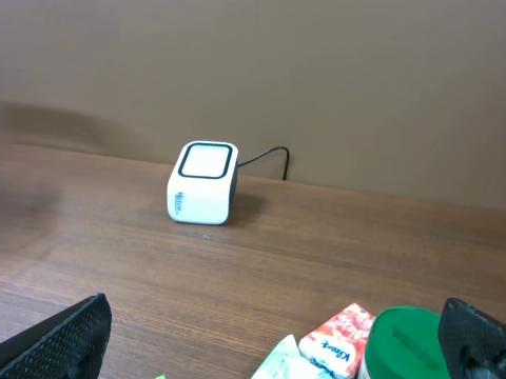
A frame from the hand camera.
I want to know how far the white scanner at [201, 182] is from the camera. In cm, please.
48 cm
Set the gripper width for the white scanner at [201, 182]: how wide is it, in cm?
9 cm
